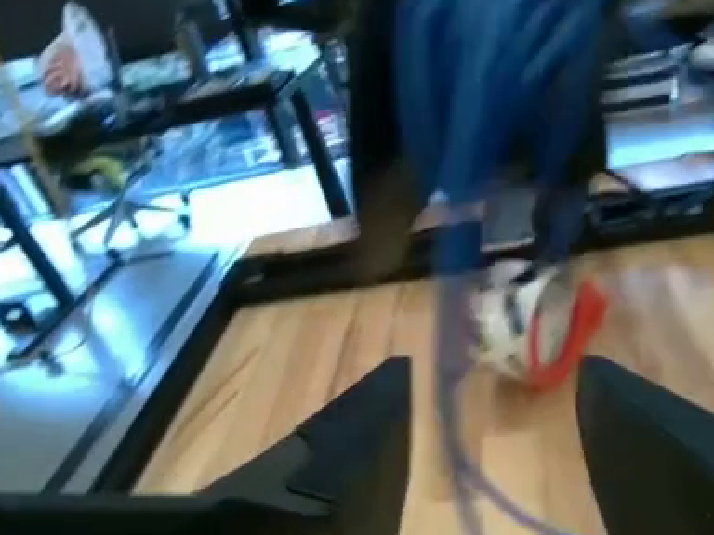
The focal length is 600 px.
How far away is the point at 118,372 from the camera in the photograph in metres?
2.273

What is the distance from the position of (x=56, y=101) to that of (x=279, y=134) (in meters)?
1.330

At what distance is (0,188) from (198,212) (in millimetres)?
1089

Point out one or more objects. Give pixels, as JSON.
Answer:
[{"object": "hanging strand", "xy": [456, 467]}]

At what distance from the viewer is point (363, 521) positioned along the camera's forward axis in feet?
0.229

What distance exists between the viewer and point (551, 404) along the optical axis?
0.415 metres

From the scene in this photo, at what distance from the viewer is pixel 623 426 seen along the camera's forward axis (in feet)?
0.248

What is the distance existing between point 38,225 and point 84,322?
79.2 cm

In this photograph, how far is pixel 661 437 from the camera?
67mm

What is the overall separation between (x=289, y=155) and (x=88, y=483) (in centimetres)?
322.8

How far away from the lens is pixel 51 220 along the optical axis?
3252 millimetres

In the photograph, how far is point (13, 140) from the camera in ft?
7.331

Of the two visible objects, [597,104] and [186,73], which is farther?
[186,73]

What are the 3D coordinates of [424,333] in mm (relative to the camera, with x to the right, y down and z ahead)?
(62, 59, 534)

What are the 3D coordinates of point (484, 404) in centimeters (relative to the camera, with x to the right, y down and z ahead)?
(9.5, 10.2, 43.7)

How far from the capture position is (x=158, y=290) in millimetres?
2767

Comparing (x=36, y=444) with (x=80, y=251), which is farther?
(x=80, y=251)

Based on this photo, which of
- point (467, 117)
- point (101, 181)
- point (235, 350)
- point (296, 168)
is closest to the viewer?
point (467, 117)
